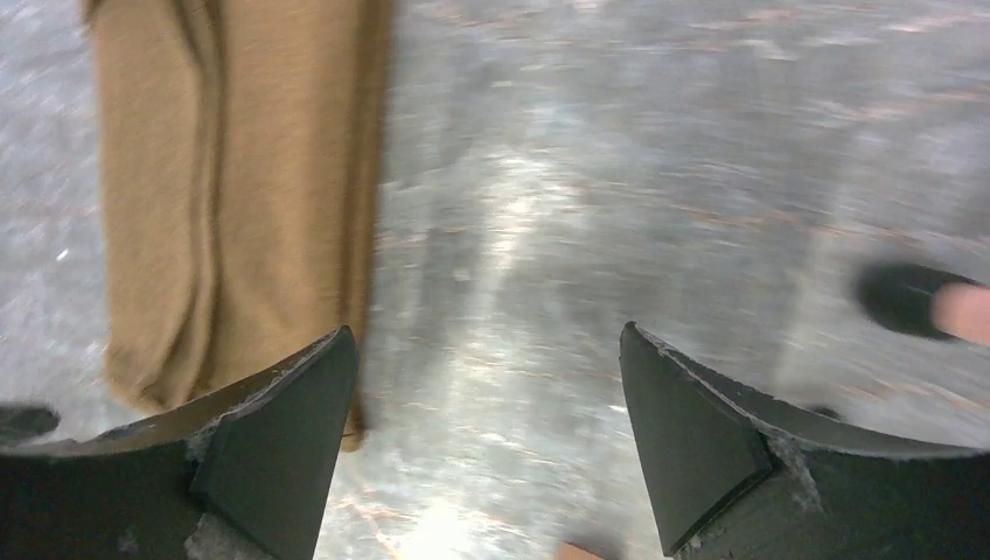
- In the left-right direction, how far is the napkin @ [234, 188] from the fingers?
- left 11.8 cm
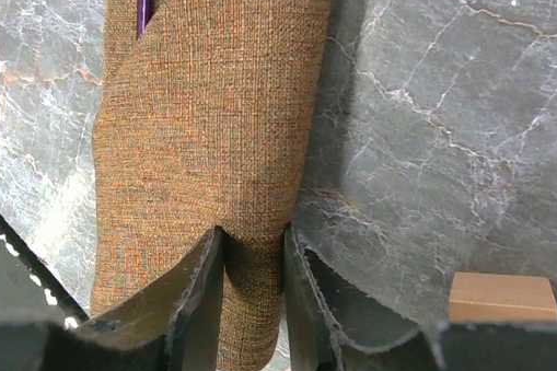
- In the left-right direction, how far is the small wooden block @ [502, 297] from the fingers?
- right 6.6 cm
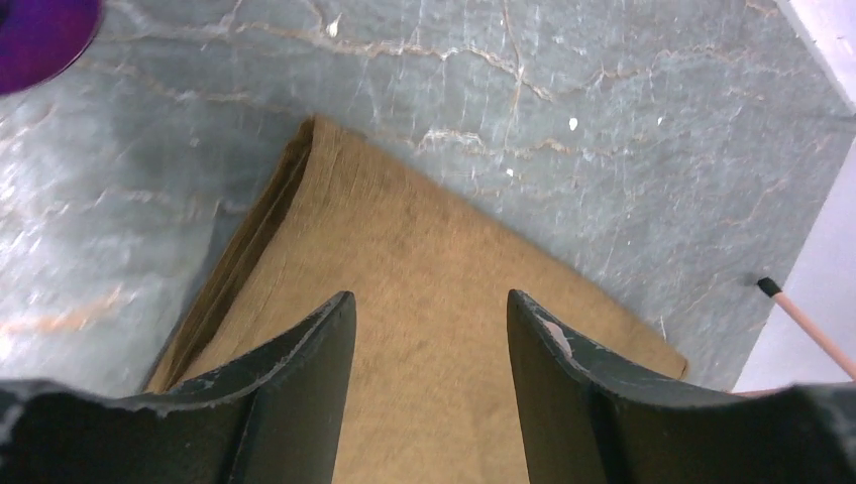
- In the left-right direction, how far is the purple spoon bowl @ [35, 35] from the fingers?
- left 10.4 cm
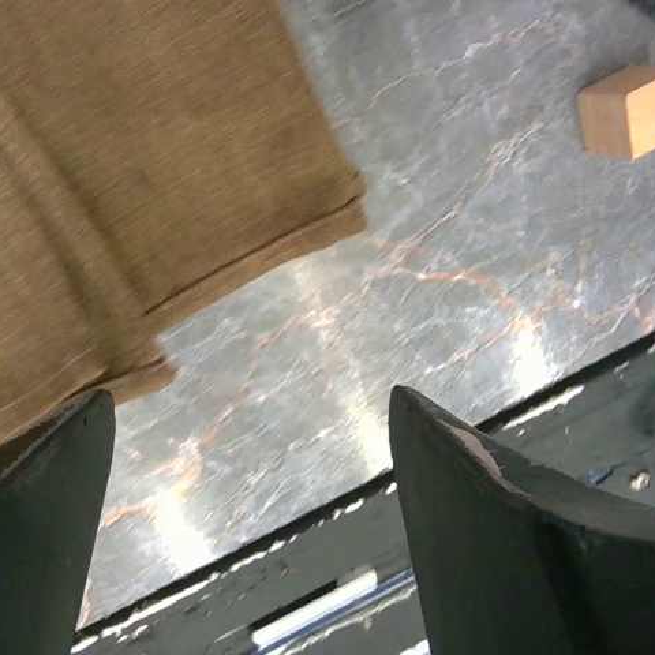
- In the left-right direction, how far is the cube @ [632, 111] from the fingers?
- right 13.9 cm
